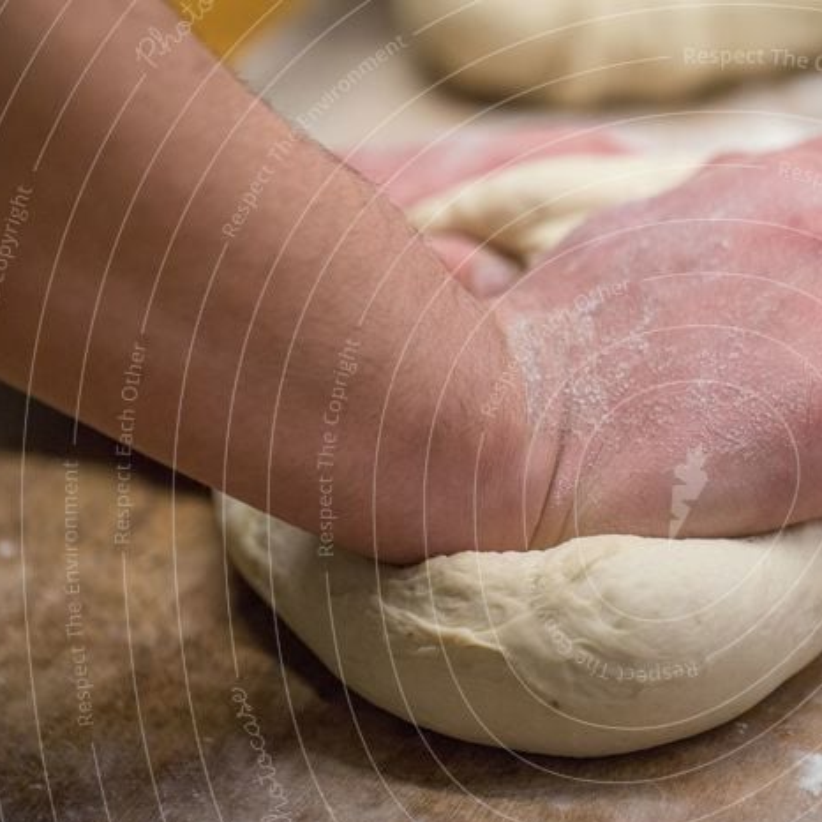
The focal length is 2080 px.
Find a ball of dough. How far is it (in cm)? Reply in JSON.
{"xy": [572, 597], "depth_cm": 50.0}
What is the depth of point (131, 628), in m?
0.565
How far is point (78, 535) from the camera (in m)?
0.594
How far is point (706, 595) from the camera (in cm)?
50.6
